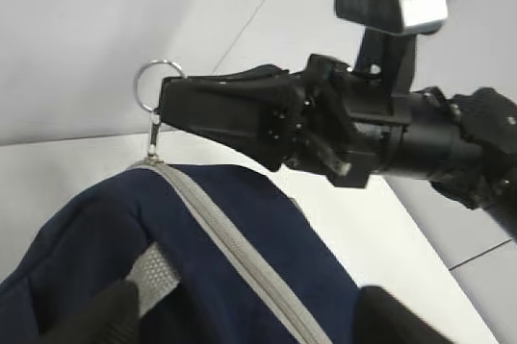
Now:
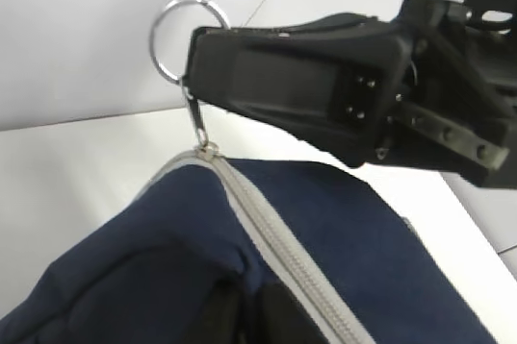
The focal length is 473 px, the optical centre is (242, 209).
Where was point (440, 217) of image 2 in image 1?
[395, 233]
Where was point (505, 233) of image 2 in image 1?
[455, 249]
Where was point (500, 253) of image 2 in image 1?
[453, 267]
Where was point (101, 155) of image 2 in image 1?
[94, 167]
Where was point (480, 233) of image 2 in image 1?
[433, 249]
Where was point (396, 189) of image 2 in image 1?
[355, 207]
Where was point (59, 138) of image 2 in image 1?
[60, 153]
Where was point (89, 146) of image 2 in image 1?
[84, 160]
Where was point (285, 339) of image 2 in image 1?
on the gripper
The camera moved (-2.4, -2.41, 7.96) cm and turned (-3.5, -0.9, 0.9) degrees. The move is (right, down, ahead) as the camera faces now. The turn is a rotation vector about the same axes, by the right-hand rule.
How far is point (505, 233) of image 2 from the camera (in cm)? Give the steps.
Match in image 1: (455, 249)
Lens distortion: small
With the camera's turn undone = (455, 249) rotated by (3.5, 0.9, -0.9) degrees = (464, 217)
Disparity in x = 464 - 505 = -41 px
Pixels from centre = 464 - 242 = 222 px
Depth = (focal length × move right - pixels from centre × move ahead) / disparity = (473 × (-2.4) - 222 × 7.96) / (-41) = (-1135.2 - 1767.12) / (-41) = -2902.32 / (-41) = 70.8 cm
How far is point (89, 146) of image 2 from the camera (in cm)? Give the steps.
Match in image 1: (84, 160)
Lens distortion: small
With the camera's turn undone = (84, 160) rotated by (3.5, 0.9, -0.9) degrees = (90, 133)
Disparity in y = 133 - 146 = -13 px
Pixels from centre = 133 - 209 = -76 px
Depth = (focal length × move down - pixels from centre × move ahead) / disparity = (473 × (-2.41) - (-76) × 7.96) / (-13) = (-1139.93 - (-604.96)) / (-13) = -534.97 / (-13) = 41.2 cm
